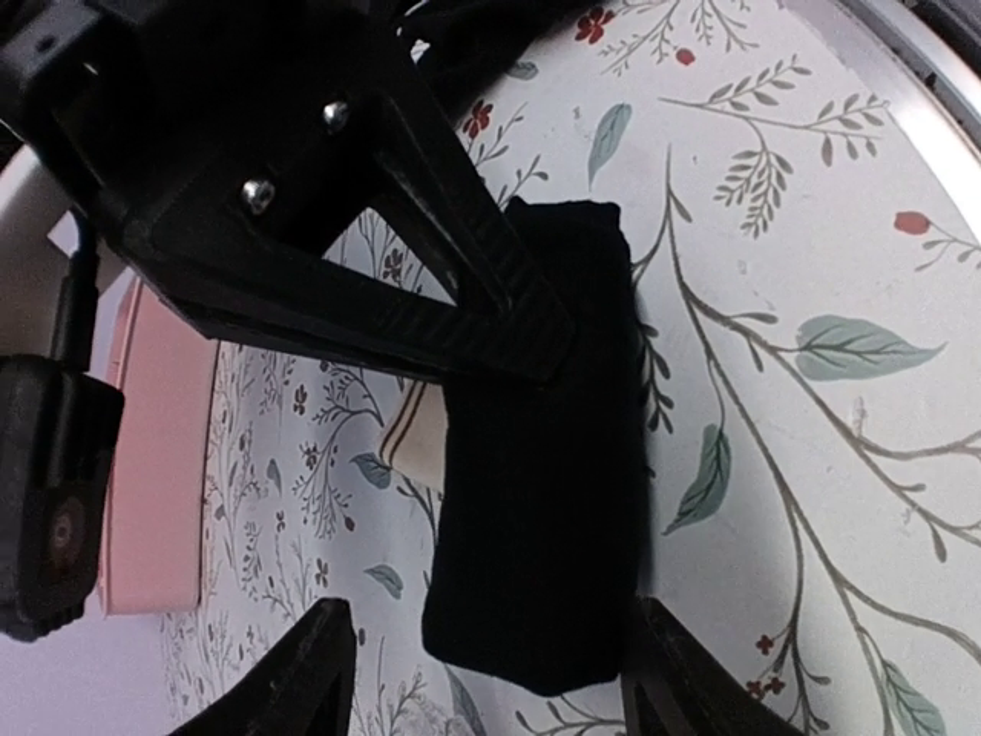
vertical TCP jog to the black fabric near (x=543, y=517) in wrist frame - 16 mm up
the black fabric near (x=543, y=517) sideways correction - 11 mm right
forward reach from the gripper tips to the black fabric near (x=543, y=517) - 15 mm
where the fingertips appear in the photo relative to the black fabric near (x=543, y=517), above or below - below
